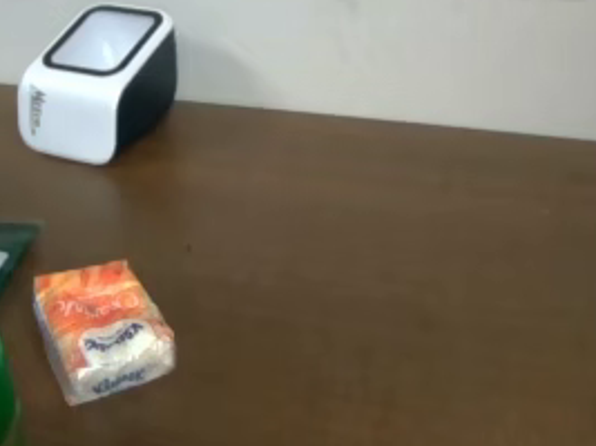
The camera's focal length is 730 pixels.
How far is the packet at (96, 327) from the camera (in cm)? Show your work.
Actual size ≈ 5.3 cm
Edge pixels: (47, 344), (155, 308)
Apparent size = √((155 - 47)² + (344 - 308)²) = 114 px
Distance = focal length · actual size / apparent size = 730 · 5.3 / 114 = 33.9 cm
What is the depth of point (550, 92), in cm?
58.3
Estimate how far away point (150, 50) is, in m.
0.553
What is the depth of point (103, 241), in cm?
45.5
